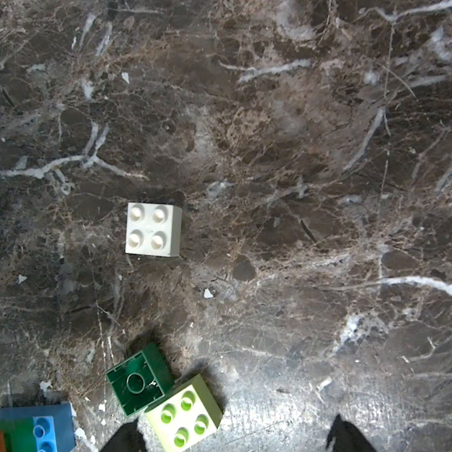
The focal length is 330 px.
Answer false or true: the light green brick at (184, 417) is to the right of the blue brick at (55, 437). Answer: true
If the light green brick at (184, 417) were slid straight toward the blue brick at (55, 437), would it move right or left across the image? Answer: left
